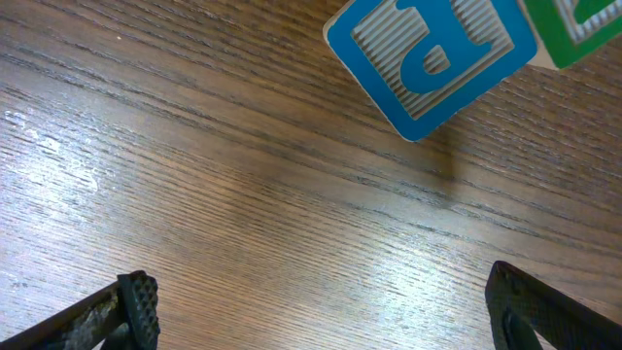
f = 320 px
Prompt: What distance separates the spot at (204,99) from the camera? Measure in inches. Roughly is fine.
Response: 4

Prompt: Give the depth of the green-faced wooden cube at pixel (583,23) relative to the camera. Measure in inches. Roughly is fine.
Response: 2

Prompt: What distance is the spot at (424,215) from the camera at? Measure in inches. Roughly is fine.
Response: 4

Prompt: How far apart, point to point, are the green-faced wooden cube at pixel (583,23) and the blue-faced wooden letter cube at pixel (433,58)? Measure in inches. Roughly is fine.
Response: 1

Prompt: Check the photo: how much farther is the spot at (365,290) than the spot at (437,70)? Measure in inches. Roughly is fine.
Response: 3

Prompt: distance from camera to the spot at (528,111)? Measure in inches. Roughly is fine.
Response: 4

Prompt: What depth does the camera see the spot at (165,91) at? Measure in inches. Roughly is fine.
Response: 4

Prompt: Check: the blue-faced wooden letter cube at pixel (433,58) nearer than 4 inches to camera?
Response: yep

